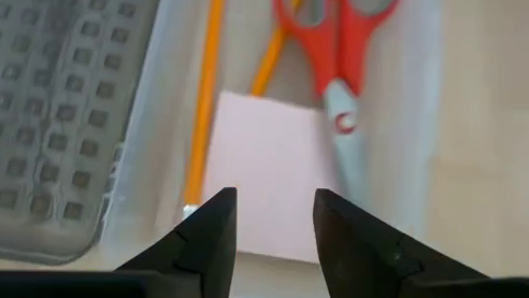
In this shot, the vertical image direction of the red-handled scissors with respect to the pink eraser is up.
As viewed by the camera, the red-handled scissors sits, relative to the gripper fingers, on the right.
